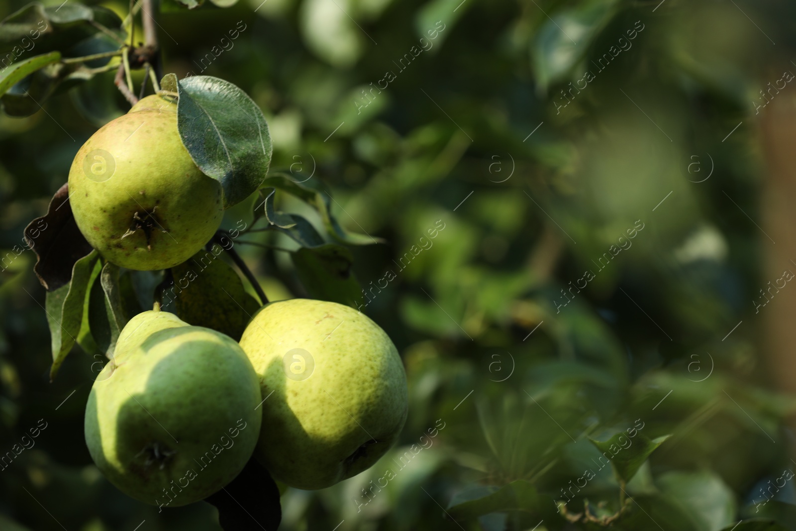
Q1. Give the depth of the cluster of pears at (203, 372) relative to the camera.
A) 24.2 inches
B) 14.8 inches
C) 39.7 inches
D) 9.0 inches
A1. B

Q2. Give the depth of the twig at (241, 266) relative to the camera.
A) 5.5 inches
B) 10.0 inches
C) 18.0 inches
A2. C

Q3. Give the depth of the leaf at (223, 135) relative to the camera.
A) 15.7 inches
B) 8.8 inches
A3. A

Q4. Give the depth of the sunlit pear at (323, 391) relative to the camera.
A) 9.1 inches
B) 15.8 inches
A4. B

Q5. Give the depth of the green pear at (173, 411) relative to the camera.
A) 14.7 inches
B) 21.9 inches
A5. A

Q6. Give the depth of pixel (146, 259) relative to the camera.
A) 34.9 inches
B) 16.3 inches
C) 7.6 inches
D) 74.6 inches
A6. B

